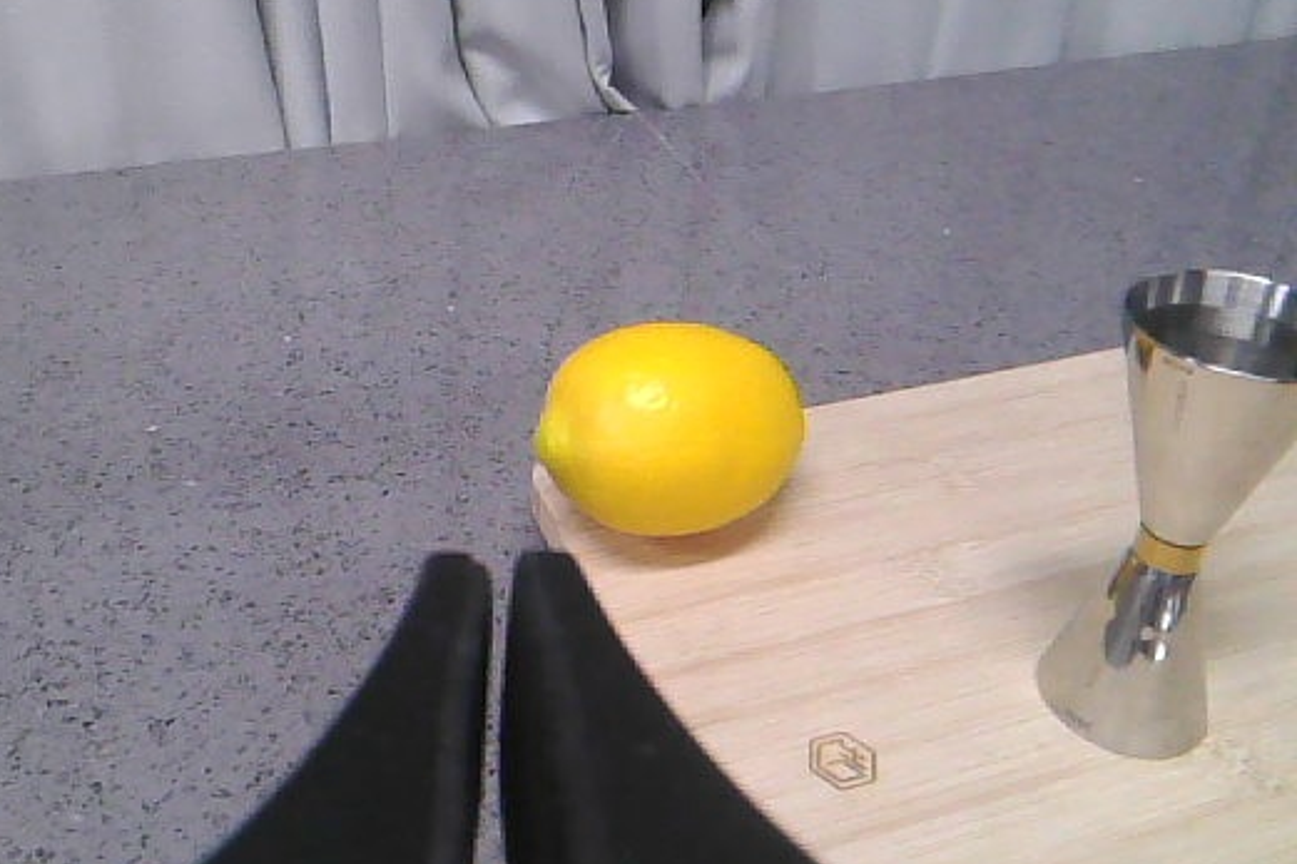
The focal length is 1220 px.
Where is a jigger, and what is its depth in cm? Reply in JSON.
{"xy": [1211, 334], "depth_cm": 28.3}
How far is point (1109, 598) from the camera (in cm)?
31.4
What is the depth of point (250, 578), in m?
0.396
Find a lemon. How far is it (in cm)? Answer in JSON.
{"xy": [668, 434], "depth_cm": 34.3}
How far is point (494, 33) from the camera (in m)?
0.694
